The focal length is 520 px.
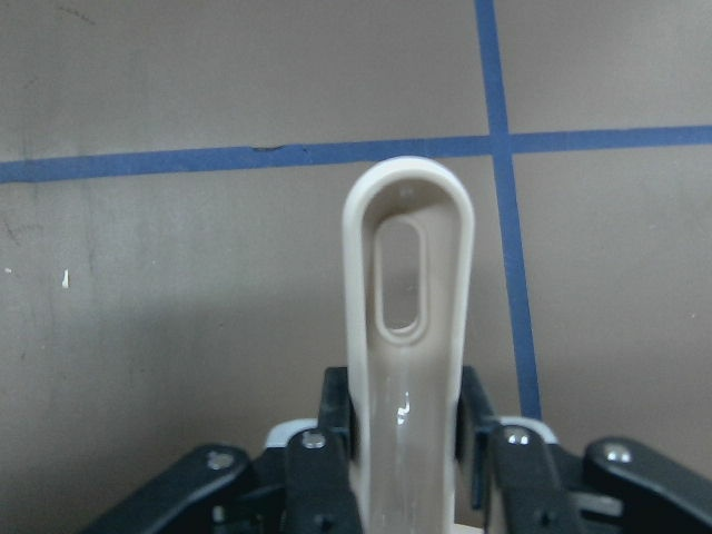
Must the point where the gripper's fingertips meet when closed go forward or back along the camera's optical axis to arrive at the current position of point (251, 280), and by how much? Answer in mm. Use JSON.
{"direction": "forward", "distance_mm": 71}

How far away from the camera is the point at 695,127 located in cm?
26.2

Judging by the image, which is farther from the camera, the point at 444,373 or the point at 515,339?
the point at 515,339

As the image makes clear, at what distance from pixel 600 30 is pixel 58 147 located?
0.26 meters

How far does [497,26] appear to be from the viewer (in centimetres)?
25.3

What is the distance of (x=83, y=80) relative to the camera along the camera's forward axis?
227mm

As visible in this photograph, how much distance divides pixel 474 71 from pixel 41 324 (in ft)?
0.74

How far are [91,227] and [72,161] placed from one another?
30 mm

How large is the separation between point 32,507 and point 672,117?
34.3cm

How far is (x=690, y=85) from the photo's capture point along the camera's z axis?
26.3cm

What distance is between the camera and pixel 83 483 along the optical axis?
21.5cm

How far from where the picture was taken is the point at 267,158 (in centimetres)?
23.4

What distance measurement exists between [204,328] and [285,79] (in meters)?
0.12

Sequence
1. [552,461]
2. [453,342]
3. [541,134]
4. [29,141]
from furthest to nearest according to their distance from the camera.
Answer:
[541,134]
[29,141]
[453,342]
[552,461]

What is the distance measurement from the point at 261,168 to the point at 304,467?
162 mm

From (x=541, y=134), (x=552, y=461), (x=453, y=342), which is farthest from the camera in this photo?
(x=541, y=134)

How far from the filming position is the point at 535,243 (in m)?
0.25

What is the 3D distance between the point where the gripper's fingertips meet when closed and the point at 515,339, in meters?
0.10

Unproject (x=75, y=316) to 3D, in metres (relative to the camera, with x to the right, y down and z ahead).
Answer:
(-0.123, 0.022, 0.220)

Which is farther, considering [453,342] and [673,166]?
[673,166]

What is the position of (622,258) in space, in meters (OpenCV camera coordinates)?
(0.125, -0.003, 0.252)

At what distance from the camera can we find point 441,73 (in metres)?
0.25

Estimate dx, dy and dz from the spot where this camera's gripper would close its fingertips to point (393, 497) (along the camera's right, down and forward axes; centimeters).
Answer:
(-0.2, 3.6, 0.7)

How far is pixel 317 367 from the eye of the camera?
23.0cm

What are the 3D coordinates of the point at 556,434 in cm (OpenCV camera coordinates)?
(8.9, 7.8, 24.1)

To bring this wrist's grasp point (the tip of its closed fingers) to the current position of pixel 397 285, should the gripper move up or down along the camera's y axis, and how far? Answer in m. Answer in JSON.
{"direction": "up", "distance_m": 0.030}
